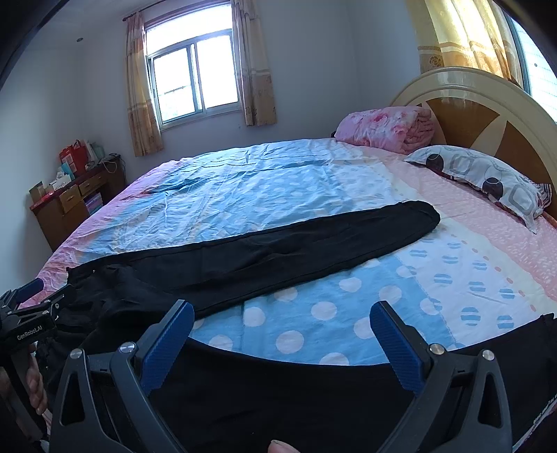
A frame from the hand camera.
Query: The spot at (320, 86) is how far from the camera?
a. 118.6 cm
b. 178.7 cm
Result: b
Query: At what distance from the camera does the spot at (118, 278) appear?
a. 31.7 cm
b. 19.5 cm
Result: a
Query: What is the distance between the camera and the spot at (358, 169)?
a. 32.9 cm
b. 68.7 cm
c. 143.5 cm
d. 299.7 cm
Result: b
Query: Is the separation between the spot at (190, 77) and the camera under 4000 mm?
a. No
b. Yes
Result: b
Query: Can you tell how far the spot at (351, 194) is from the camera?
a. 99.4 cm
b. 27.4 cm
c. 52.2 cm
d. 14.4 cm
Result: c
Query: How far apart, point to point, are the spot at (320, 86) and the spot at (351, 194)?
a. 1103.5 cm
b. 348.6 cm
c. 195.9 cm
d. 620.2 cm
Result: c
